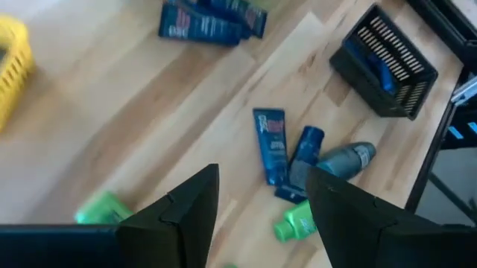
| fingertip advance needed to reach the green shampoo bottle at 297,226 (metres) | 0.137 |
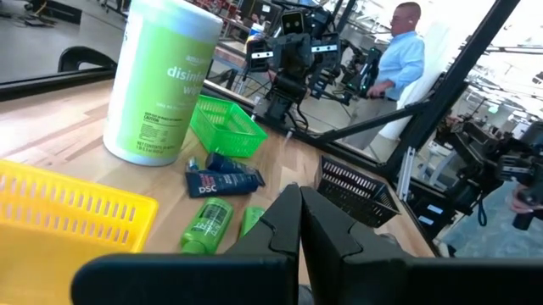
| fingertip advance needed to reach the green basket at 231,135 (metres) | 0.371 |
